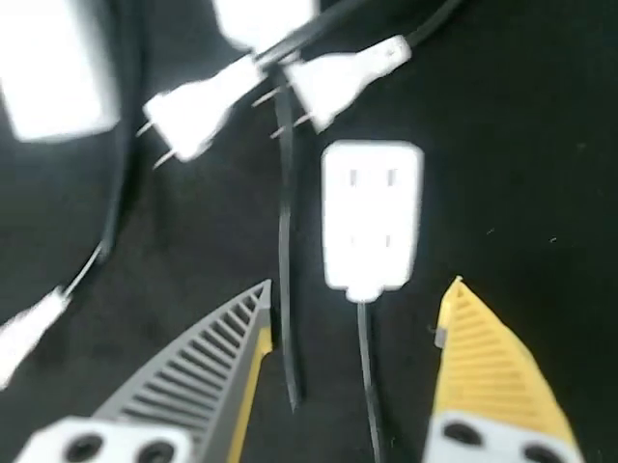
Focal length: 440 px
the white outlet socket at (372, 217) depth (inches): 6.2
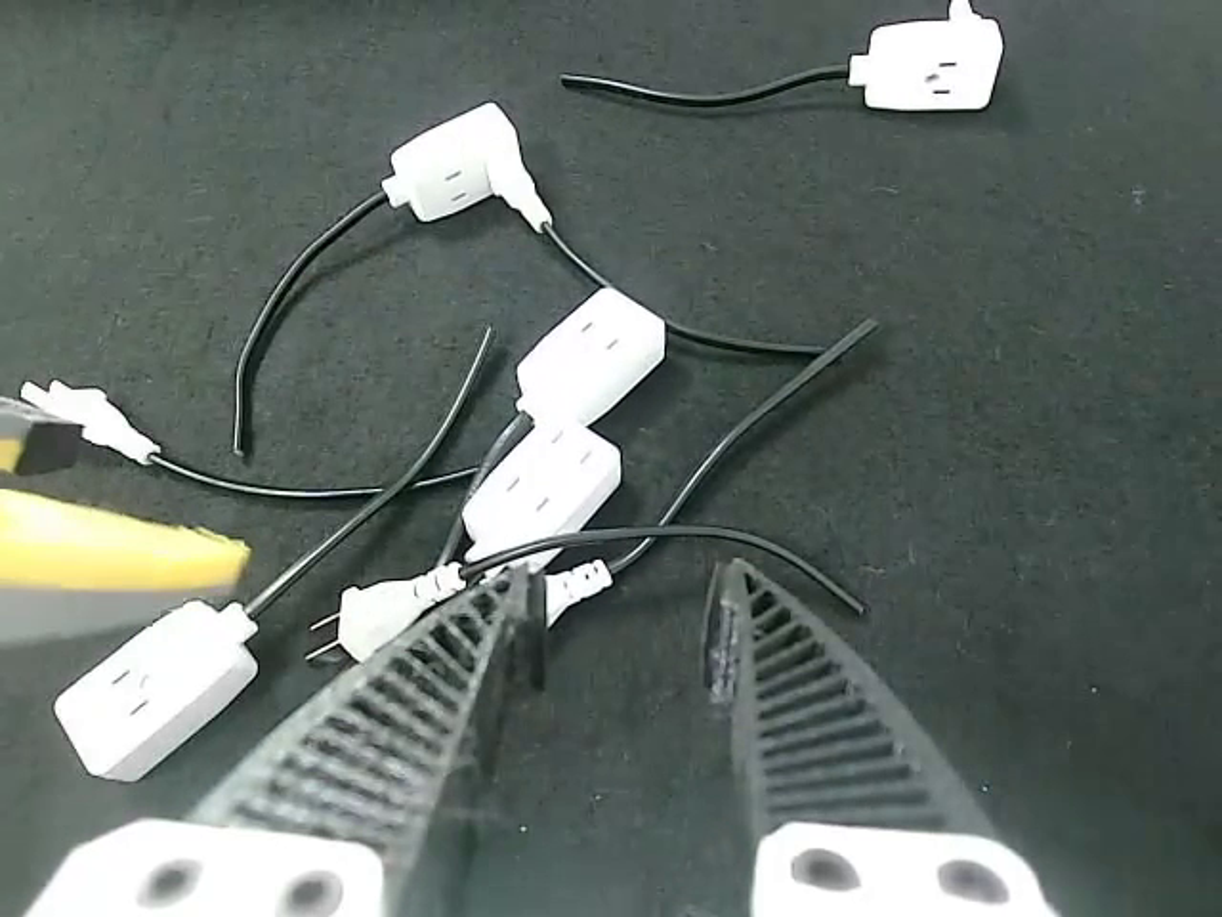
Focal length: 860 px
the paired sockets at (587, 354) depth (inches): 11.4
